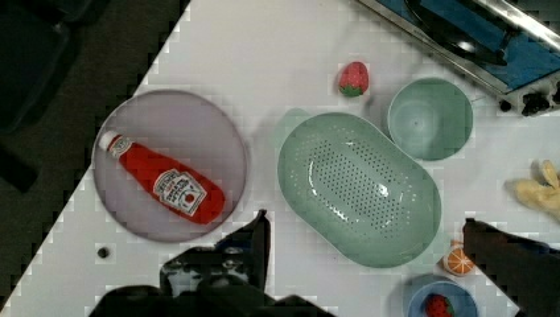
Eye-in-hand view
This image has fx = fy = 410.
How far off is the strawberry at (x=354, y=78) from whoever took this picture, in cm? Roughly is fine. About 50 cm.
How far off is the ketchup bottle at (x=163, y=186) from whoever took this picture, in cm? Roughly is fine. About 48 cm.
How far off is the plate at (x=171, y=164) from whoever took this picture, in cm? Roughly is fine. About 49 cm.
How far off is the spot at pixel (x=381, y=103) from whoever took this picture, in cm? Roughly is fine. About 53 cm.
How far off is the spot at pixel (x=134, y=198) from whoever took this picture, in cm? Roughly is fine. About 50 cm.
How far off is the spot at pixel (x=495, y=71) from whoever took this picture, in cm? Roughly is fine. About 50 cm.
